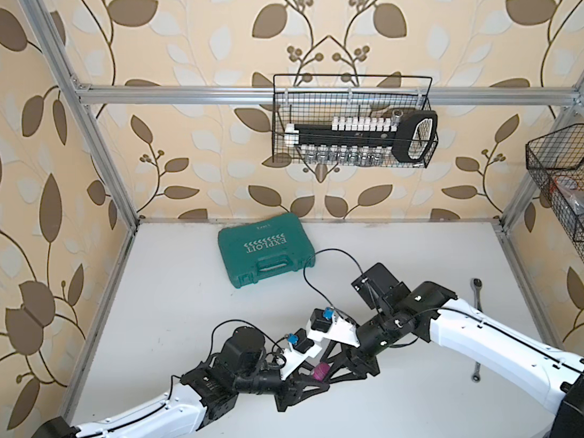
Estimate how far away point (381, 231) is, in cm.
121.7
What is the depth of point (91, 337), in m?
1.038
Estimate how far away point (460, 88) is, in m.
0.936
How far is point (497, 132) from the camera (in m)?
1.033
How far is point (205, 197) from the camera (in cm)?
120.2
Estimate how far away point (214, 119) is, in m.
1.011
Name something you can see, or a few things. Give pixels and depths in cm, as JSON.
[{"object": "green plastic tool case", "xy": [261, 249], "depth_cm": 109.6}, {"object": "black socket holder set", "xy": [346, 141], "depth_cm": 85.1}]
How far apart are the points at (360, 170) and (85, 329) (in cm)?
86.1
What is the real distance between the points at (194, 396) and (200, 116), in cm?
70.9
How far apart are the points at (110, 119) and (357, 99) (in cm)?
62.6
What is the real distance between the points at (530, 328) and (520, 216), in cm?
39.4
